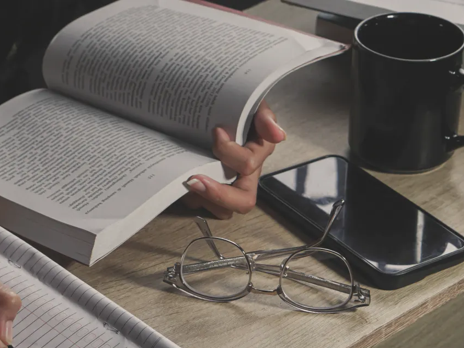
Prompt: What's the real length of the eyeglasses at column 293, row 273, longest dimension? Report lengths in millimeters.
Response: 128 mm

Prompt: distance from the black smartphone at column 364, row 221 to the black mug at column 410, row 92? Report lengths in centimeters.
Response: 9.4 cm

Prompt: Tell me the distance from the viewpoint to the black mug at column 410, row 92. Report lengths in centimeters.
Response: 81.1 cm

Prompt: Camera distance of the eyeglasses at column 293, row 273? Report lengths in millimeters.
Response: 764 mm

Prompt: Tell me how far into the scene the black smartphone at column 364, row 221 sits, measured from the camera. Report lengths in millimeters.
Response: 796 mm

